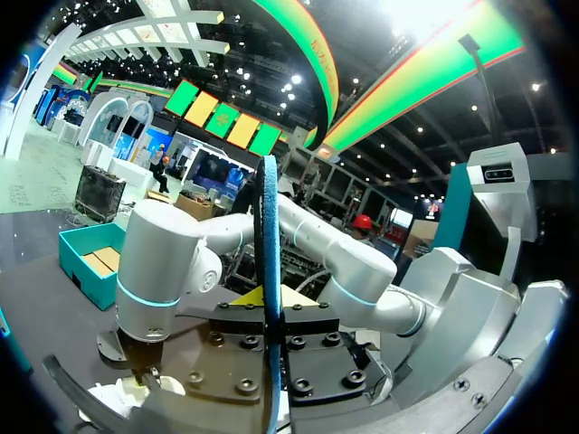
Along the camera's viewing axis, pixel (169, 258) is 18 centimeters out.
Judging by eye, pixel (441, 190) is 559 centimeters from the camera.
In this image, the depth of pixel (359, 194) is roughly 246 centimeters.
The distance from the camera to pixel (414, 235) is 555 centimeters.
